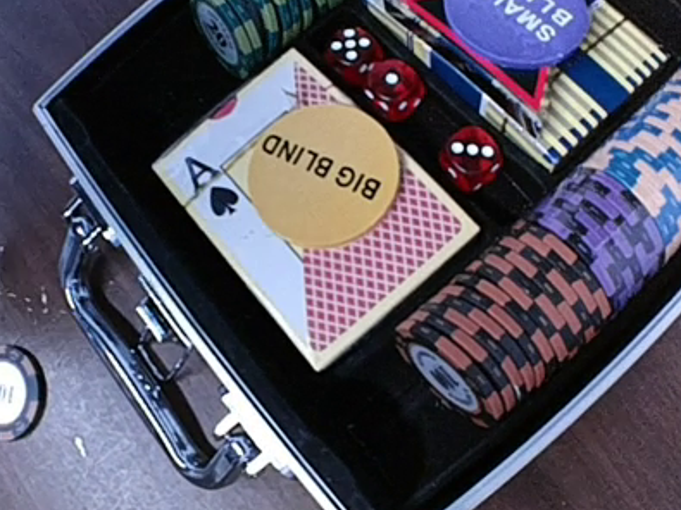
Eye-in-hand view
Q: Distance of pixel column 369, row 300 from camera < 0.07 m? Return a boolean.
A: False
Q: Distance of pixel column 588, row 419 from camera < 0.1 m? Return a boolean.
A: False
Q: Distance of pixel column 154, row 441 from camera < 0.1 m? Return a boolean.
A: False
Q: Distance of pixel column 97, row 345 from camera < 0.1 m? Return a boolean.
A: False
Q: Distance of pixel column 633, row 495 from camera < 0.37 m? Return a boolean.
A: True
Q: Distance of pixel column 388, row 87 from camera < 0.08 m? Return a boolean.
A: False
